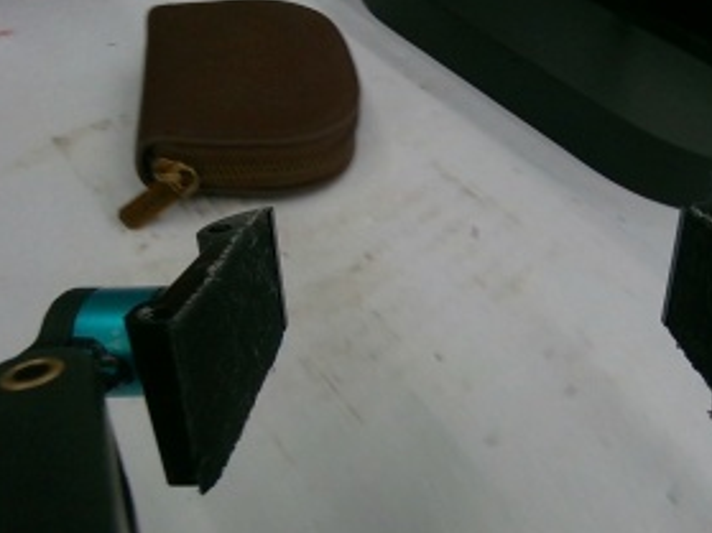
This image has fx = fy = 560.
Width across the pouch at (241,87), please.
77 mm
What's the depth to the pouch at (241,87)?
214 mm
